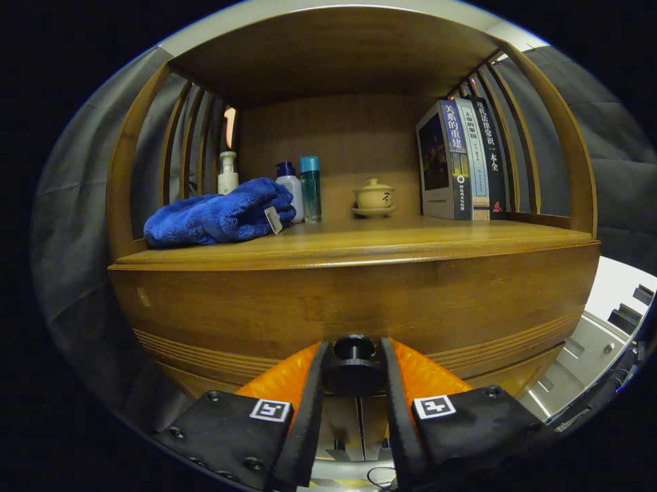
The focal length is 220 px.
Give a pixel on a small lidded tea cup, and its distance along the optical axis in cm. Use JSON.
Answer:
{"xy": [374, 196], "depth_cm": 40.7}

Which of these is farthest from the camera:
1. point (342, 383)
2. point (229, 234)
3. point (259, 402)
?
point (229, 234)

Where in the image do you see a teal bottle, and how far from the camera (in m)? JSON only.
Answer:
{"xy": [311, 188], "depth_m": 0.424}

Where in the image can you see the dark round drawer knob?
(353,362)

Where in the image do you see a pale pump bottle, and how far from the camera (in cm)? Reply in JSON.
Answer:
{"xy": [228, 172], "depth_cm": 41.9}

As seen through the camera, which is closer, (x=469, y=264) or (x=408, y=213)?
(x=469, y=264)

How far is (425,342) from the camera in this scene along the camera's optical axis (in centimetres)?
14.0

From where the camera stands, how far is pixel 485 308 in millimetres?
134

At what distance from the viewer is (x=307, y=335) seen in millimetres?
149

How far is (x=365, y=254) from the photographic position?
0.475 feet

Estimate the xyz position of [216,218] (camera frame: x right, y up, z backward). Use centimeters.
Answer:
(-11.1, 3.2, -20.0)

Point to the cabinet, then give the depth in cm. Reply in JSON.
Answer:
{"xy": [348, 171], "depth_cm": 49.2}

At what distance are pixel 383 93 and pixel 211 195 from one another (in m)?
0.495

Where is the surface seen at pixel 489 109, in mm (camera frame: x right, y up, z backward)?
(279, 295, -248)

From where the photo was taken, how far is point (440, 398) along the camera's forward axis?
0.055 metres

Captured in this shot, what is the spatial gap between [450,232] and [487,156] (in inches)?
9.29

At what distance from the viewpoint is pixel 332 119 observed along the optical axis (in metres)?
0.468

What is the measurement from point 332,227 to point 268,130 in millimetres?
393

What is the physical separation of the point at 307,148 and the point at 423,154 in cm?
26.8

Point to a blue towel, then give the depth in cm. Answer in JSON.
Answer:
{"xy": [217, 215], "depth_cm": 20.0}

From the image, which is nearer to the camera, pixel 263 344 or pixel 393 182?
pixel 263 344

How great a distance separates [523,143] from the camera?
0.199 m

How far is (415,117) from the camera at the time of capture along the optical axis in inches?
17.38
